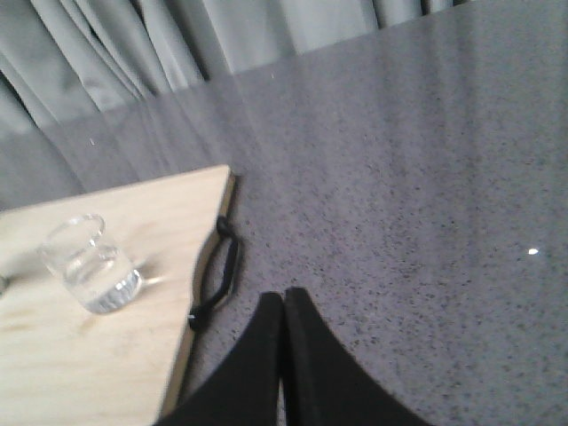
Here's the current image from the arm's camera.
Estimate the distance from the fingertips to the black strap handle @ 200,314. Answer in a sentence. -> Measured from the fingertips, the black strap handle @ 200,314 is 7.7 in away.
